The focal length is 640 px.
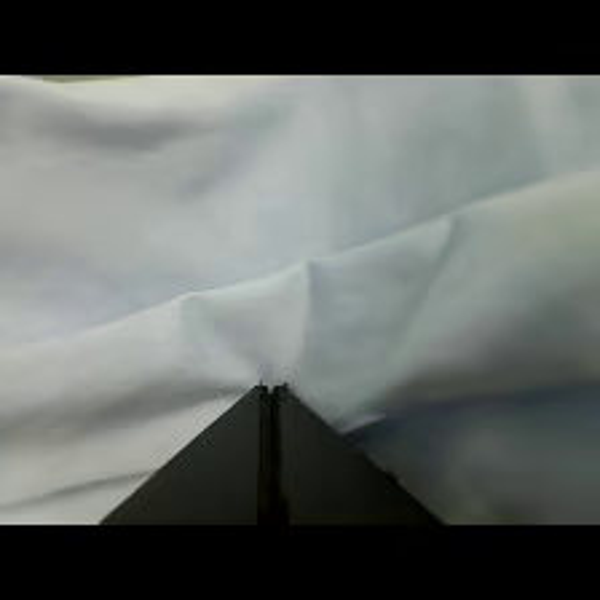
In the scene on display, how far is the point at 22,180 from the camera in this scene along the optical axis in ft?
0.501
